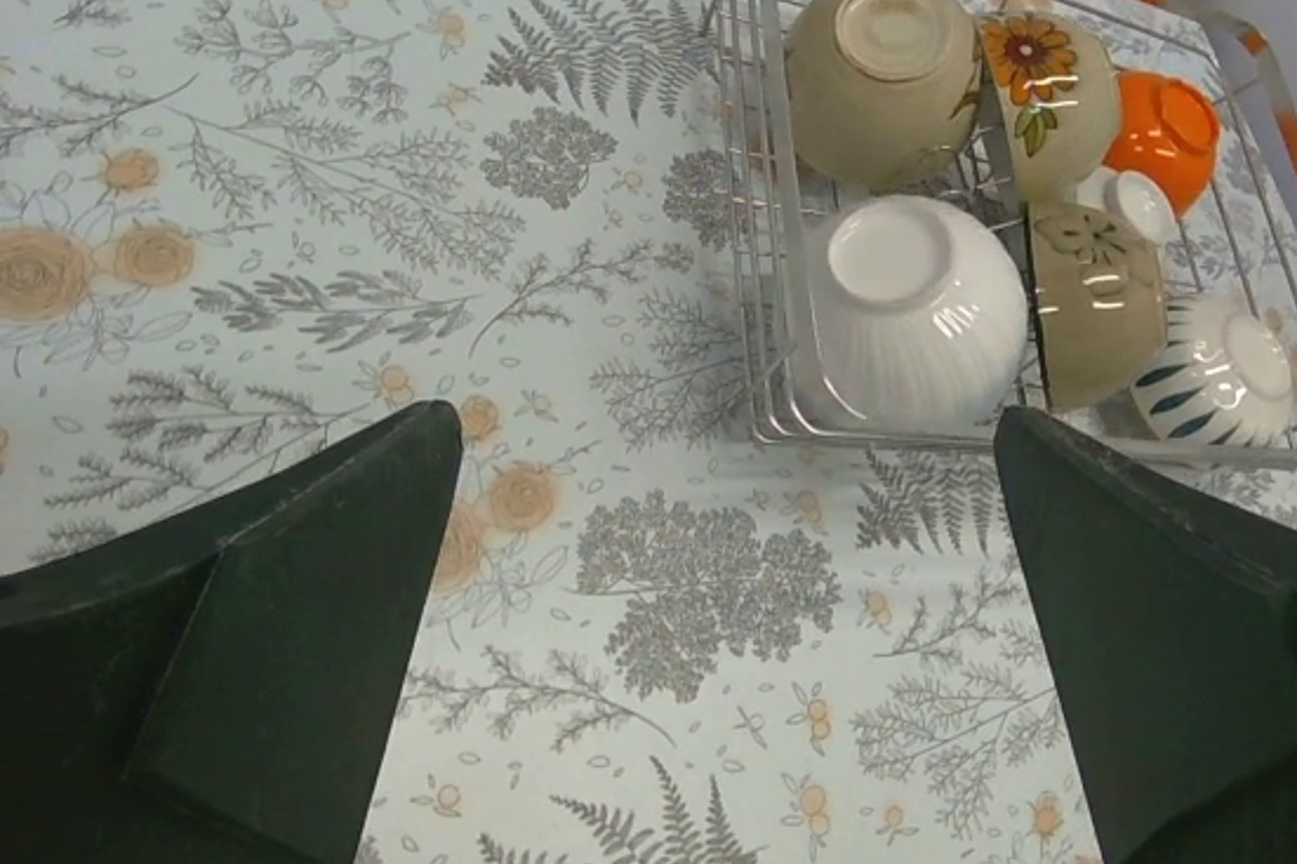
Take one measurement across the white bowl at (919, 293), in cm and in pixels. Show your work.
Real span ≈ 10.0 cm
Edges: (905, 430), (921, 197)
Apparent span = √((921 − 905)² + (430 − 197)²) = 234 px
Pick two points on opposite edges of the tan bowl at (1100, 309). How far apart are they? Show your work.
Real span ≈ 9.3 cm
Edges: (1090, 207), (1109, 394)
Apparent span = √((1109 − 1090)² + (394 − 207)²) = 188 px
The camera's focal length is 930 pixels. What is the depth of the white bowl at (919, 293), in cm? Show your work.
Distance from the camera = focal length × real span / apparent span = 930 × 10.0 / 234 = 39.7 cm
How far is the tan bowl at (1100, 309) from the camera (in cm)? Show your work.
Distance from the camera = focal length × real span / apparent span = 930 × 9.3 / 188 = 46.0 cm
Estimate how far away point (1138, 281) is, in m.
0.437
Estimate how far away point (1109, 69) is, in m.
0.481
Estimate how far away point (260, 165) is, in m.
0.399
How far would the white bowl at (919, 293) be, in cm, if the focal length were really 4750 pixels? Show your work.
Distance from the camera = focal length × real span / apparent span = 4750 × 10.0 / 234 = 203.0 cm
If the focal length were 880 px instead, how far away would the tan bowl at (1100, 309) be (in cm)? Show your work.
Distance from the camera = focal length × real span / apparent span = 880 × 9.3 / 188 = 43.5 cm
